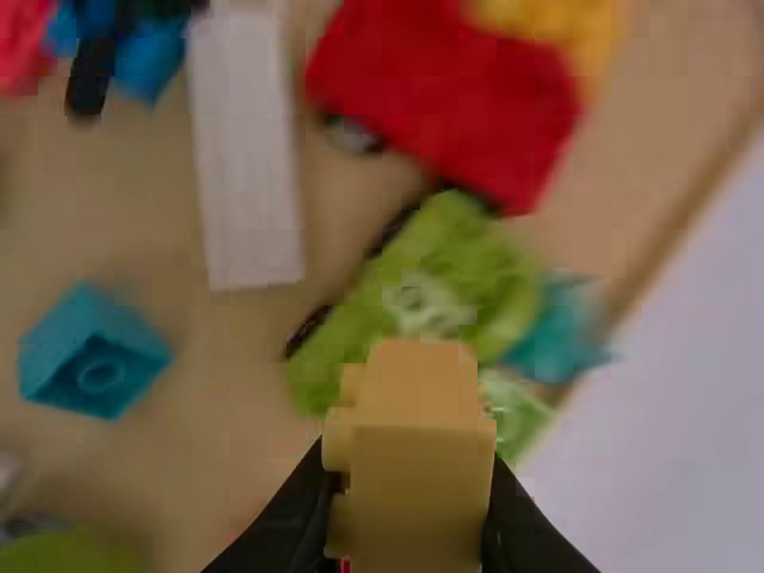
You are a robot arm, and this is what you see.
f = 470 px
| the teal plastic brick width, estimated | 4.6 cm |
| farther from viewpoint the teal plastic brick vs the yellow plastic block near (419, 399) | the teal plastic brick |
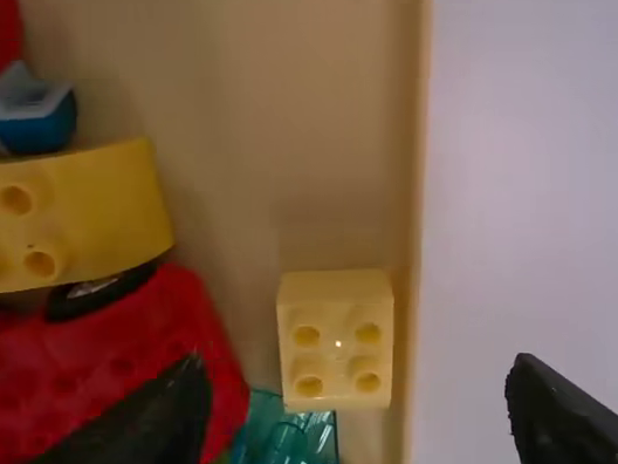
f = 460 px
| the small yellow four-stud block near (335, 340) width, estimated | 3.2 cm |
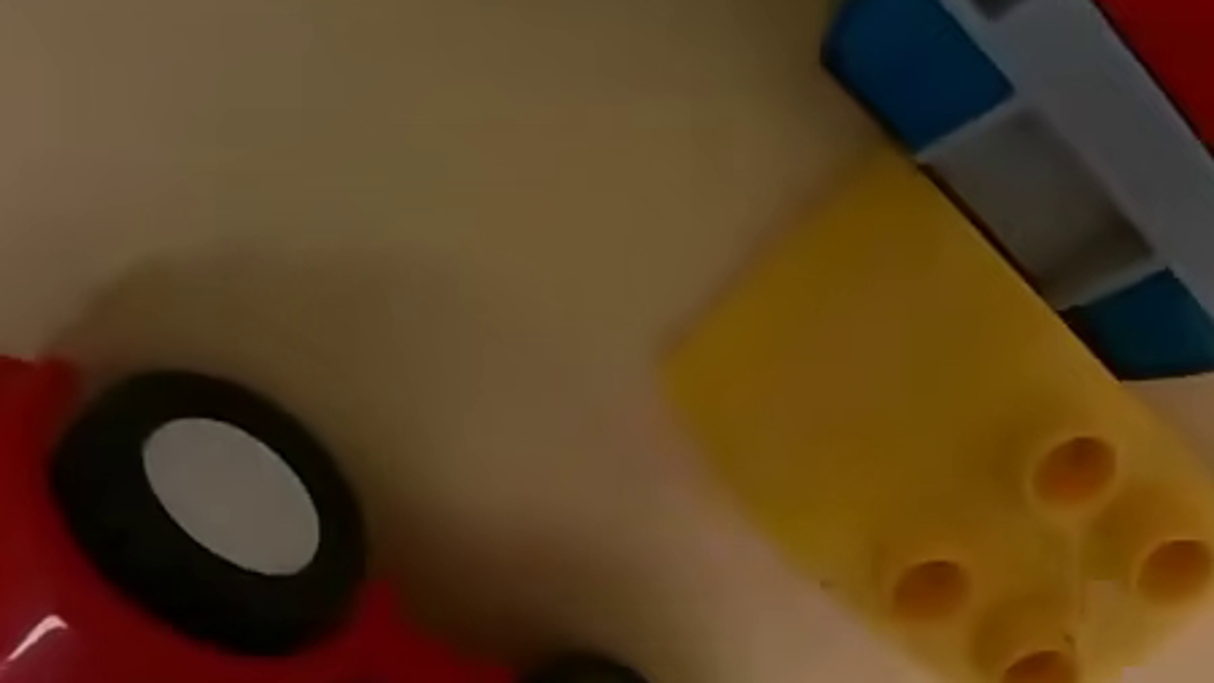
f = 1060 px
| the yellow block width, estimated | 3.1 cm |
